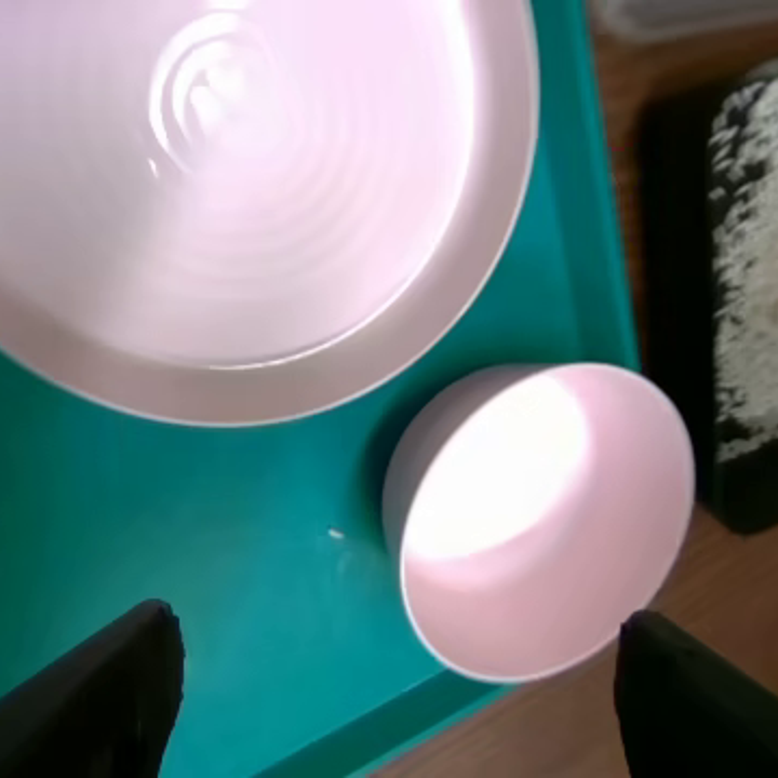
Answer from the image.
1. How far do I shift left or right to line up with the white bowl seen at (537, 511)?
right by 2.2 inches
2. How much approach distance remains between the fingertips and the white bowl seen at (537, 511)?
6.9 inches
